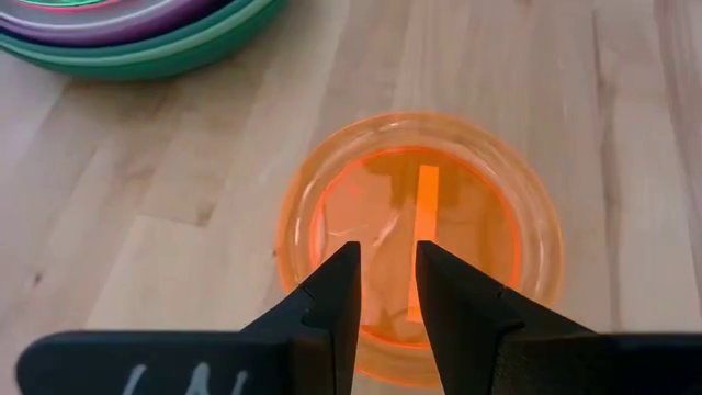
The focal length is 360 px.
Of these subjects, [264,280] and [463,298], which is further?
[264,280]

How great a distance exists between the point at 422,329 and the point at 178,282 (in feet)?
0.45

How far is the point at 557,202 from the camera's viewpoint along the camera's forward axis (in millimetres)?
215

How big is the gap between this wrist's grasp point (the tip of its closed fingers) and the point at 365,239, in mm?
98

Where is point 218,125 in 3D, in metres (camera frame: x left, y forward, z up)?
(0.092, 0.241, 0.051)

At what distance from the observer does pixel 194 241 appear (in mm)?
209

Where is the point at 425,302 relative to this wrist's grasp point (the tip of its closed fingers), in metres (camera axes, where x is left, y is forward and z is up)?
(-0.009, -0.015, -0.008)

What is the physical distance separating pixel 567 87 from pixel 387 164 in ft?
0.47

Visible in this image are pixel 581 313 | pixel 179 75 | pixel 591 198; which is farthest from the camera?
pixel 179 75

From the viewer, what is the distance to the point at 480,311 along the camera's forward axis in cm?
6.5

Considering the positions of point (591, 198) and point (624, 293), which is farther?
point (591, 198)

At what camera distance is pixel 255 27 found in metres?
0.23

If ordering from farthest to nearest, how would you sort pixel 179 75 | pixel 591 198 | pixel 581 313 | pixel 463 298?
pixel 179 75 > pixel 591 198 > pixel 581 313 > pixel 463 298

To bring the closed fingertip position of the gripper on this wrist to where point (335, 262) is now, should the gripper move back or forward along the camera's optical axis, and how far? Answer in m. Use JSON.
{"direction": "back", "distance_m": 0.022}

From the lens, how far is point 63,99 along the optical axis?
0.826ft

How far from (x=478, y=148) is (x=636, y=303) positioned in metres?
0.12

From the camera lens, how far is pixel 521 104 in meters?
0.24

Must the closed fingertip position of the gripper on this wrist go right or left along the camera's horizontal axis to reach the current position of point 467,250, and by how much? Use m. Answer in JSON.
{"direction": "right", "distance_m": 0.055}

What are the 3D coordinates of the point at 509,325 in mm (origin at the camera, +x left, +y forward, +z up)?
(-26, 59, -21)

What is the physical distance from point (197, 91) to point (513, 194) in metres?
0.22

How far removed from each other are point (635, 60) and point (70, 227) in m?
0.40

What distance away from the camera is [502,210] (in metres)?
0.21

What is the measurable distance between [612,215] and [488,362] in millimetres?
201

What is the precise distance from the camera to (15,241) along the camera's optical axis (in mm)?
211

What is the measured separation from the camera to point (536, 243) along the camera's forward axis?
20.2cm

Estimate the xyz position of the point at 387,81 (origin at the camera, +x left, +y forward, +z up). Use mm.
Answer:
(-24, 253, 85)

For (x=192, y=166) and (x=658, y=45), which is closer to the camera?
(x=192, y=166)
